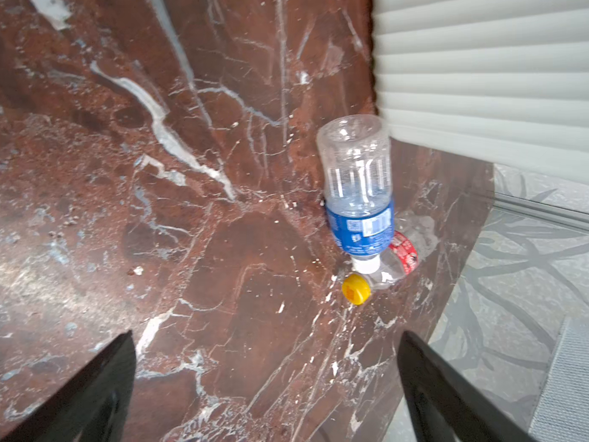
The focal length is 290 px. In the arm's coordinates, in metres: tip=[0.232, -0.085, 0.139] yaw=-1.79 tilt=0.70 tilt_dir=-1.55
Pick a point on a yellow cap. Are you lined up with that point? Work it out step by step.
Yellow cap: at (356, 288)
Where the gripper would land if lowered straight down: (136, 219)
Gap right in the image ≈ 0.208 m
Gap up in the image ≈ -0.126 m
Image right, in the arm's axes = (cos(yaw), sin(yaw)) = (cos(-1.79), sin(-1.79)) = (-0.217, -0.976)
Image up, in the arm's axes = (-sin(yaw), cos(yaw)) = (0.976, -0.217)
Move = gap right × image right + gap up × image up = 0.208 × (-0.217, -0.976) + (-0.126) × (0.976, -0.217) = (-0.168, -0.176) m
New position = tip + move = (0.232, -0.085) + (-0.168, -0.176) = (0.064, -0.261) m
Distance to move = √((-0.168)² + (-0.176)²) = 0.243 m
Lined up (within 0.02 m)? 0.243 ≥ 0.02, so no
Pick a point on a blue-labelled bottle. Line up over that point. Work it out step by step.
Blue-labelled bottle: at (353, 139)
Where the gripper would land if lowered straight down: (136, 219)
Gap right in the image ≈ 0.168 m
Gap up in the image ≈ 0.036 m
Image right, in the arm's axes = (cos(yaw), sin(yaw)) = (cos(-1.79), sin(-1.79)) = (-0.217, -0.976)
Image up, in the arm's axes = (-sin(yaw), cos(yaw)) = (0.976, -0.217)
Move = gap right × image right + gap up × image up = 0.168 × (-0.217, -0.976) + 0.036 × (0.976, -0.217) = (-0.001, -0.172) m
New position = tip + move = (0.232, -0.085) + (-0.001, -0.172) = (0.231, -0.257) m
Distance to move = √((-0.001)² + (-0.172)²) = 0.172 m
Lined up to begin with (within 0.02 m)? 0.172 ≥ 0.02, so no
